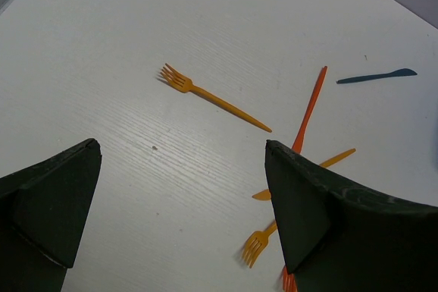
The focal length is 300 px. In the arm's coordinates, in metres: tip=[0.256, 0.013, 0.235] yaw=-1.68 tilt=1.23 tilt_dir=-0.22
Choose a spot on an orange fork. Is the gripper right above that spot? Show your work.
Orange fork: pixel (213, 99)
Spot straight below the gripper: (131, 185)
Offset right in the image ~ 0.104 m
Offset up in the image ~ 0.120 m
Image right, in the arm's axes = (cos(yaw), sin(yaw)) = (cos(-1.68), sin(-1.68)) = (-0.109, -0.994)
Image up, in the arm's axes = (-sin(yaw), cos(yaw)) = (0.994, -0.109)
Move = offset right * image right + offset up * image up = 0.104 * (-0.109, -0.994) + 0.120 * (0.994, -0.109) = (0.108, -0.116) m
Target = tip + move = (0.256, 0.013) + (0.108, -0.116) = (0.364, -0.103) m
Distance to move = sqrt(0.108**2 + (-0.116)**2) = 0.158 m
Lined up (within 0.02 m)? 0.158 >= 0.02, so no
